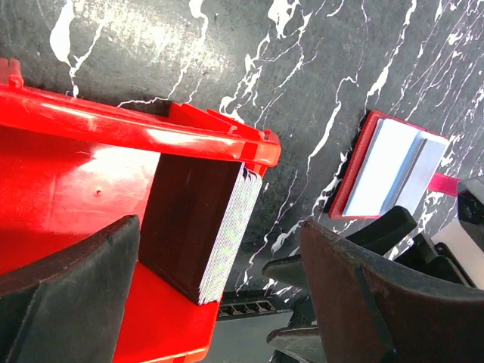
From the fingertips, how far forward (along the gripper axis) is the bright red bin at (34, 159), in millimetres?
I'd say 33 millimetres.
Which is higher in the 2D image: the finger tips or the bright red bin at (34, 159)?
The bright red bin at (34, 159) is higher in the 2D image.
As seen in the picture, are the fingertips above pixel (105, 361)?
Yes.
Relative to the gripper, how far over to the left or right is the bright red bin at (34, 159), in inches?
3.7 inches left, approximately.
